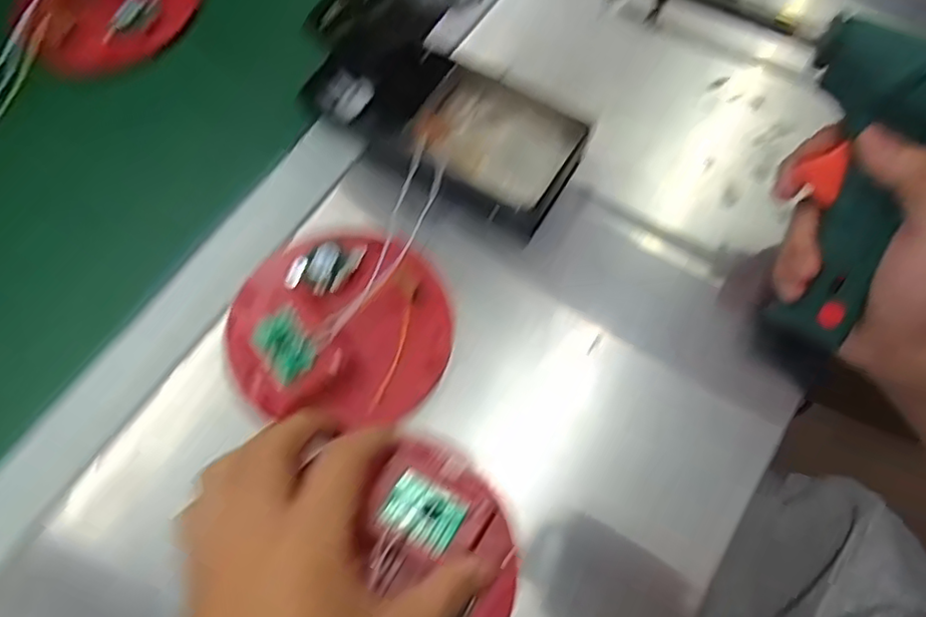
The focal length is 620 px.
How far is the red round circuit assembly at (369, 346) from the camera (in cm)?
33.7
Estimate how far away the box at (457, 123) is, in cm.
38.2
